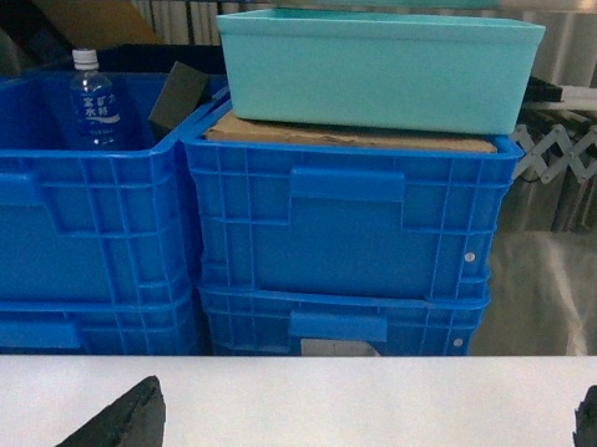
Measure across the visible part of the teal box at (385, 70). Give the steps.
Real size ~ 30.0 cm
Opposite edges: (224, 60), (529, 79)
Apparent size = sqrt((529 - 224)**2 + (79 - 60)**2) = 306 px
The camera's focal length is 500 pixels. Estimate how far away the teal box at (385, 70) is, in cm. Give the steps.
Depth = focal length * real size / apparent size = 500 * 30.0 / 306 = 49.0 cm
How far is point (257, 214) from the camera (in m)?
0.48
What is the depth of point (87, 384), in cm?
47.2
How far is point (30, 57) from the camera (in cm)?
119.4
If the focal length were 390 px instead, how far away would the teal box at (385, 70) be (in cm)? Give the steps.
Depth = focal length * real size / apparent size = 390 * 30.0 / 306 = 38.2 cm
